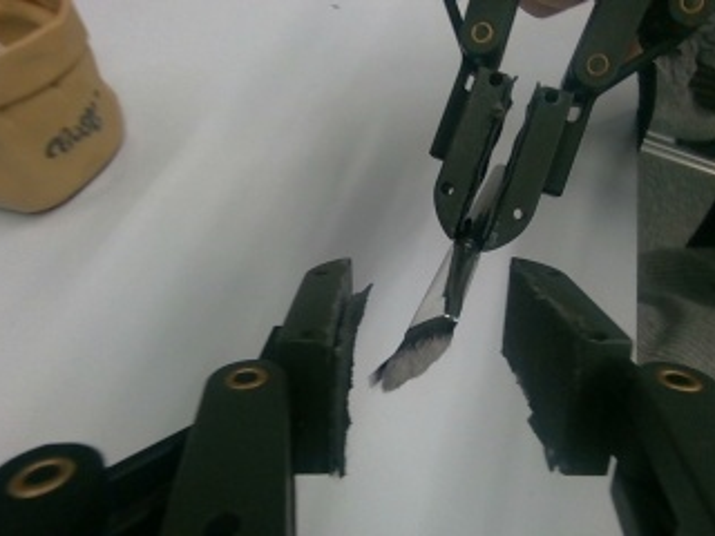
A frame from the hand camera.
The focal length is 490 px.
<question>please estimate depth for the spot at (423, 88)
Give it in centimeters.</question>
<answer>32.0 cm</answer>
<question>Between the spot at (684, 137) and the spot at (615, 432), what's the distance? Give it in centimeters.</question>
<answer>157.1 cm</answer>
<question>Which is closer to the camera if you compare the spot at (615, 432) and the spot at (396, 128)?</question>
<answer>The spot at (615, 432)</answer>
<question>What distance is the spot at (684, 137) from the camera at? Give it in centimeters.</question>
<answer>130.5 cm</answer>
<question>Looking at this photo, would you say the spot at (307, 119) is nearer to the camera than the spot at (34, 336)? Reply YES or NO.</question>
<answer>NO</answer>
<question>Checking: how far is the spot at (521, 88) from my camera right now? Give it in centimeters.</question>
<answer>32.9 cm</answer>
